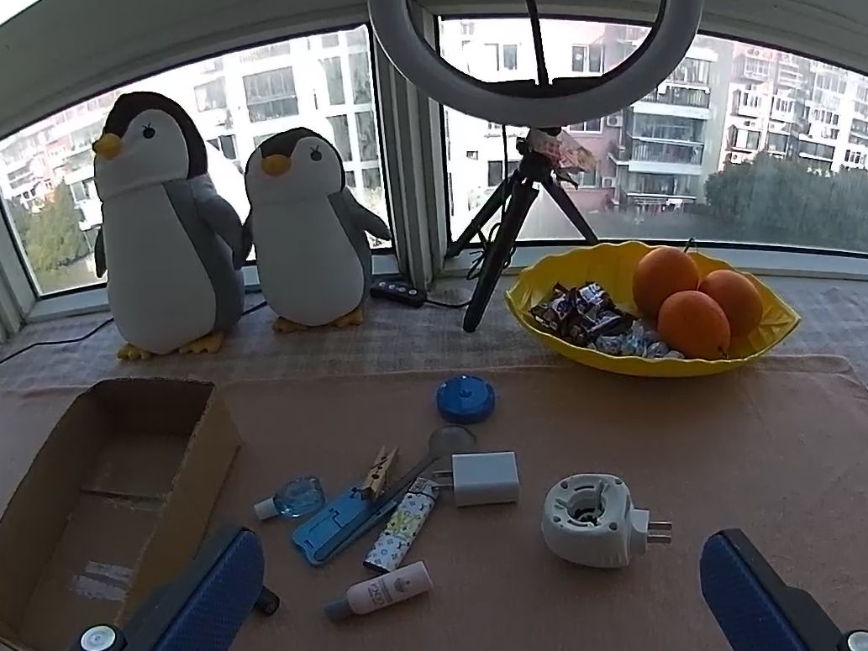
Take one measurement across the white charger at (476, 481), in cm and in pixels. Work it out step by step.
Physical span ≈ 3.9 cm
Opposite edges: (475, 452), (478, 505)
Span in the image = sqrt((478 - 475)^2 + (505 - 452)^2) = 53 px
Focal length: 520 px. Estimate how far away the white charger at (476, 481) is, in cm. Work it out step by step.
Distance from the camera = focal length * physical span / span in the image = 520 * 3.9 / 53 = 38.3 cm
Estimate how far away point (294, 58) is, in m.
0.466
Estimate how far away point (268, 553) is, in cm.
34.2
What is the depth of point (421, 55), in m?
0.358
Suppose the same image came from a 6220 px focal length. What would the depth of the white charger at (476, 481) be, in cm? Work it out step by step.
Distance from the camera = focal length * physical span / span in the image = 6220 * 3.9 / 53 = 457.7 cm
